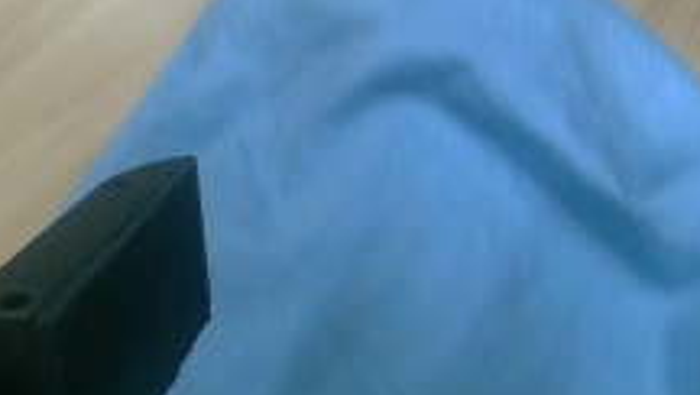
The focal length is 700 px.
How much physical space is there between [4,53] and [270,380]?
0.523 ft

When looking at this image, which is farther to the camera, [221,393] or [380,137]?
[380,137]

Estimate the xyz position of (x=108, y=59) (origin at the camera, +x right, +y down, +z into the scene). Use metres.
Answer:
(-0.083, -0.048, 0.251)

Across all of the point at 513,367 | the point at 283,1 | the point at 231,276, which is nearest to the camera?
the point at 513,367

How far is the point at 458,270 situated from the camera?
188 mm

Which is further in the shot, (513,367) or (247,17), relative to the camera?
(247,17)

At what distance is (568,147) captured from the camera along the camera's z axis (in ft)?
0.637

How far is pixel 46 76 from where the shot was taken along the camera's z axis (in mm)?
249

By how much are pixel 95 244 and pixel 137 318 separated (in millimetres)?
11

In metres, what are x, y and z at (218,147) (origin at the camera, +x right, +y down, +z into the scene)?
(-0.039, -0.016, 0.217)

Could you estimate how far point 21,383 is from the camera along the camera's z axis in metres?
0.067

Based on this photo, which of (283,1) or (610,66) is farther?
(283,1)

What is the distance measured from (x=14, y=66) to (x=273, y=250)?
0.126 meters

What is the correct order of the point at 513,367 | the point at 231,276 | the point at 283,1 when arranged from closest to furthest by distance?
the point at 513,367 → the point at 231,276 → the point at 283,1

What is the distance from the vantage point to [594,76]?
0.666 feet

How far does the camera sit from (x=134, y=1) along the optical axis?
264 millimetres

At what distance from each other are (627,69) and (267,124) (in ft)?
0.364

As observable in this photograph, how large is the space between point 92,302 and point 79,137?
175mm

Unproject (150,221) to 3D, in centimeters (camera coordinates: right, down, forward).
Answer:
(-2.3, 0.3, 8.5)

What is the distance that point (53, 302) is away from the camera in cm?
6.8

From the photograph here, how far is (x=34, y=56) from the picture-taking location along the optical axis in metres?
0.254

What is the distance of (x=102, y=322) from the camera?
0.075 m
